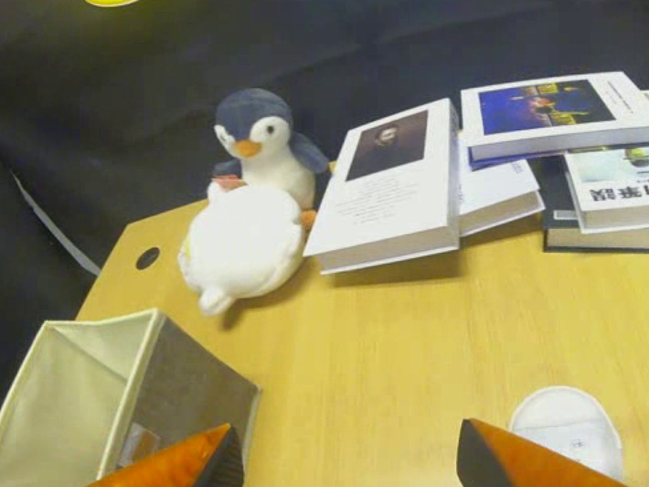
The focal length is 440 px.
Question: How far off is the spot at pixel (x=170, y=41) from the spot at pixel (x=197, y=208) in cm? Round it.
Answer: 36 cm or so.

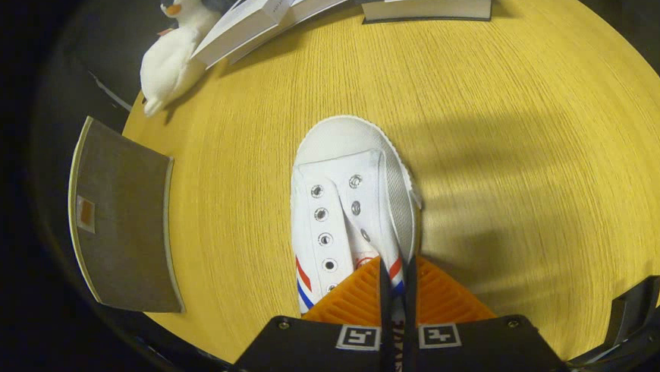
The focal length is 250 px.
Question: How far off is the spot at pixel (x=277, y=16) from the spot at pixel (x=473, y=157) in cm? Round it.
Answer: 29 cm or so.

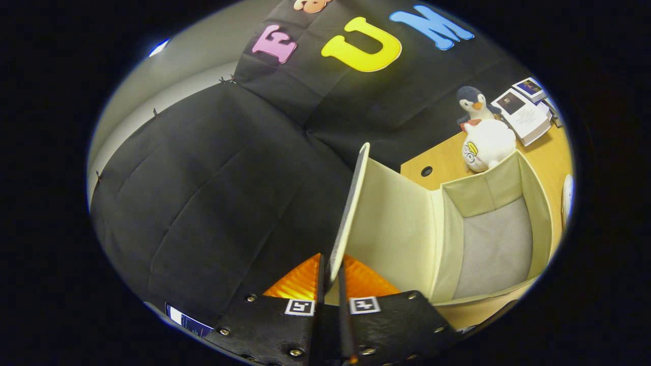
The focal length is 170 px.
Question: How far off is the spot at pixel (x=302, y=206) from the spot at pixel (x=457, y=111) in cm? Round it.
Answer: 89 cm or so.

